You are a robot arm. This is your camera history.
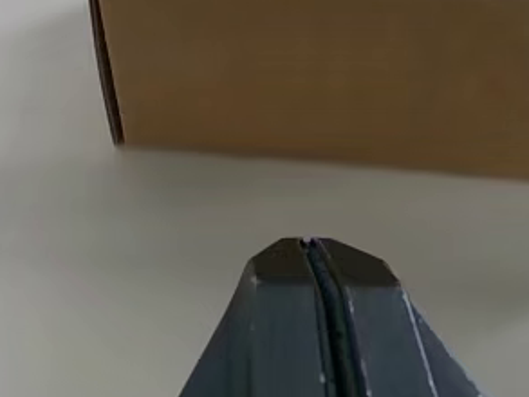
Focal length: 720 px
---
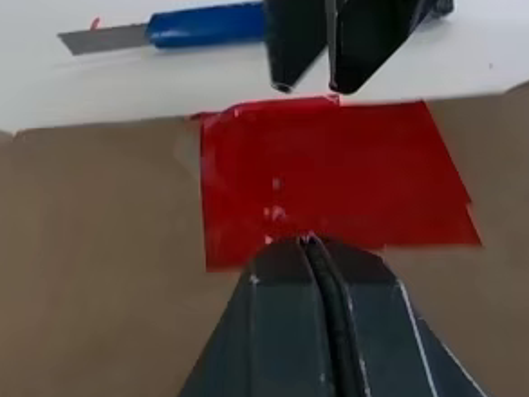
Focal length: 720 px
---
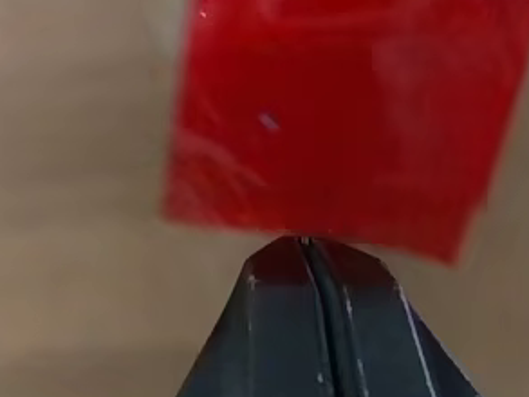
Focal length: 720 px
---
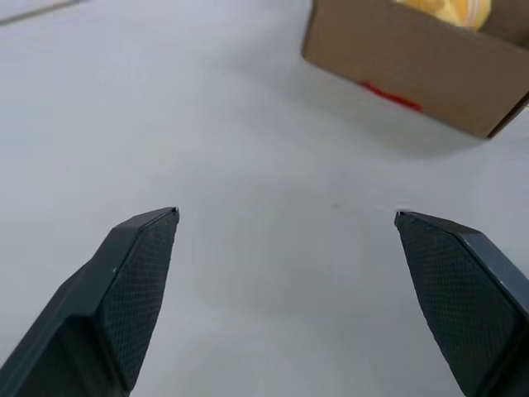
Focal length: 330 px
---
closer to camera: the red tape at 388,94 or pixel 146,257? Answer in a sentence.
I'd say pixel 146,257.

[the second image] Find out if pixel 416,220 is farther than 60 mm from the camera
yes

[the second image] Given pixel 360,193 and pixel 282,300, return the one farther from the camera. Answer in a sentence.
Pixel 360,193 is deeper.

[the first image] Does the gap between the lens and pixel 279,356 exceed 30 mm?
yes

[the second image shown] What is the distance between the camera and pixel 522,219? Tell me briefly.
Estimated at 122 mm.

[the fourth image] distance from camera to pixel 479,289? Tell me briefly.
64 mm.

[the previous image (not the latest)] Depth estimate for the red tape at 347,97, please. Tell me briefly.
Depth: 89 mm.

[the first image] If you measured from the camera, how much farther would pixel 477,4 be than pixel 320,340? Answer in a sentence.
It's 97 mm farther away.

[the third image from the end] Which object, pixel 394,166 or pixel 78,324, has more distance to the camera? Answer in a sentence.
The farther one is pixel 394,166.

